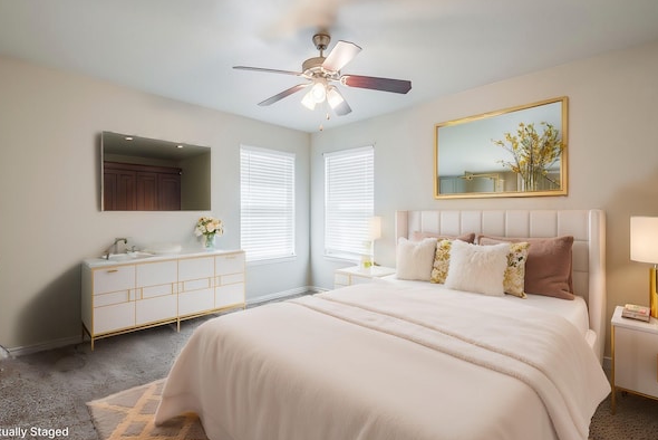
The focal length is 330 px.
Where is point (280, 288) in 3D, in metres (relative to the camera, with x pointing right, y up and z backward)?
(-0.71, -0.99, -4.83)

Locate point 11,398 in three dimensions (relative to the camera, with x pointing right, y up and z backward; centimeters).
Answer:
(-211, -118, -218)

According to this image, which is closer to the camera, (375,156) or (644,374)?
(644,374)

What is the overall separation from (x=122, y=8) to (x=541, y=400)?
3009 mm

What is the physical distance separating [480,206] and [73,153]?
3.98m

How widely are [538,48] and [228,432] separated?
3303mm

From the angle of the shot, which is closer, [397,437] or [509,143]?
[397,437]

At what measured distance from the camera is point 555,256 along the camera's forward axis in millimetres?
2618

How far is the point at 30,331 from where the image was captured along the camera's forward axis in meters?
2.90

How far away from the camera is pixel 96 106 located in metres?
3.18

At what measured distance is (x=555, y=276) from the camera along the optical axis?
260 centimetres

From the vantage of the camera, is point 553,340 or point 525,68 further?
point 525,68

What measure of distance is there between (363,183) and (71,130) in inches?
127

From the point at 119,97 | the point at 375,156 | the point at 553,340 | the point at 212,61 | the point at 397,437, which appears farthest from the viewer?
the point at 375,156

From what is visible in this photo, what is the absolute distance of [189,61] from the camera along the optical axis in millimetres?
2783

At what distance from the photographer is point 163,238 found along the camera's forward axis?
3691mm

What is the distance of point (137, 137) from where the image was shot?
3.44 meters

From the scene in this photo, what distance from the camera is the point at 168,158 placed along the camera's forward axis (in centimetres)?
373

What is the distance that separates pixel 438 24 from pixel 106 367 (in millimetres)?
3569

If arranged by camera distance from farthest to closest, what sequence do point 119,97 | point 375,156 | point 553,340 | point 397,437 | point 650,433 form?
1. point 375,156
2. point 119,97
3. point 650,433
4. point 553,340
5. point 397,437

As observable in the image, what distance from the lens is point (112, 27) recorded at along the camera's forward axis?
226 cm

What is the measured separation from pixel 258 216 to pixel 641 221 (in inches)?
151

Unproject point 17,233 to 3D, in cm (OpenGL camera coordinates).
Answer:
(-267, -12, -280)
